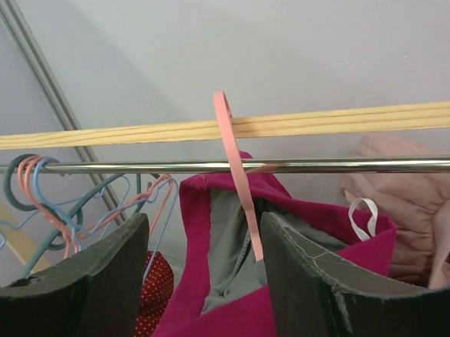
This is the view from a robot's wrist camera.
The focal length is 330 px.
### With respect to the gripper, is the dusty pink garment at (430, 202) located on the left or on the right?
right

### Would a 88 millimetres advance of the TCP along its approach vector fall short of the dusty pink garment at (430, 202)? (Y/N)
N

